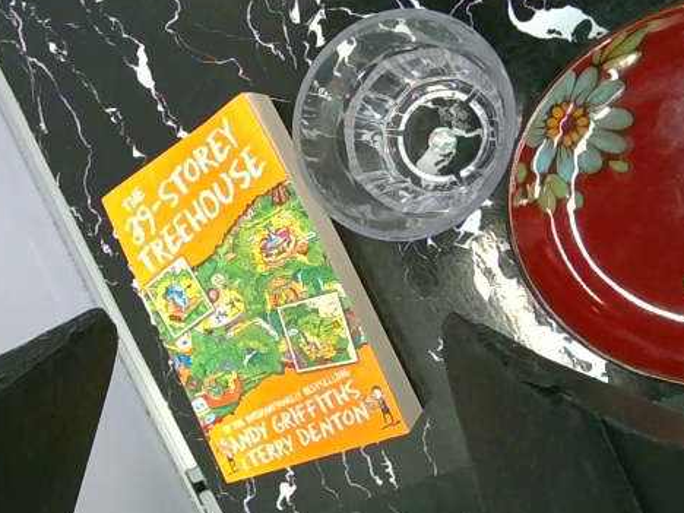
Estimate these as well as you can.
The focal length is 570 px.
To approach the red floral bowl near x=630, y=183, should a gripper at the image's centre head right or left in the picture?
right

If a printed copy of the photo were rotated by 180 degrees twice, where would the red floral bowl near x=630, y=183 be, left or right?
right

